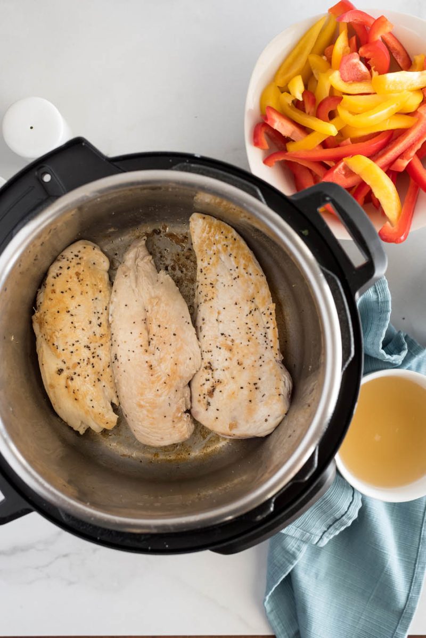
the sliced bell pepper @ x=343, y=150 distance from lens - 69.1 centimeters
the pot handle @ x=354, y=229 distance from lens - 60.9 centimeters
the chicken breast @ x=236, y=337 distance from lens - 70.7 centimeters
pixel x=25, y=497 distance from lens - 63.2 centimeters
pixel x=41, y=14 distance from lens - 75.9 centimeters
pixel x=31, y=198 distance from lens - 62.7 centimeters
